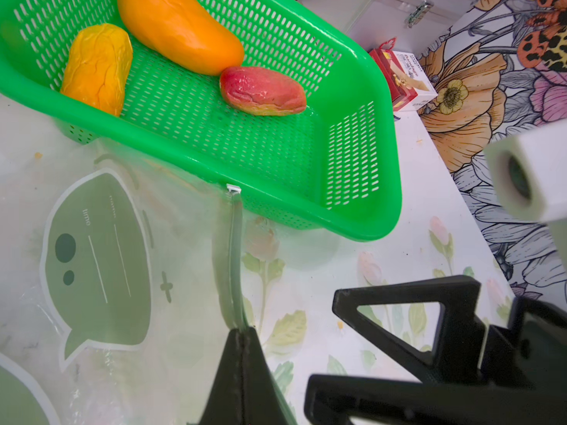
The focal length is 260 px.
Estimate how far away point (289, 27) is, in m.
0.334
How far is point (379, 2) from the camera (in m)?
0.412
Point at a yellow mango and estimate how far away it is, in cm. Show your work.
Position in the image: (164, 16)
Endpoints: (155, 50), (197, 1)
Span in the image = √((197 − 155)² + (50 − 1)²) = 65 px
Actual span ≈ 7.0 cm
Distance = focal length × actual span / span in the image = 260 × 7.0 / 65 = 28.0 cm
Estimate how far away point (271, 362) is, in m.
0.253
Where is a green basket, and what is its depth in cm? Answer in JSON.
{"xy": [305, 169], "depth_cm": 36.3}
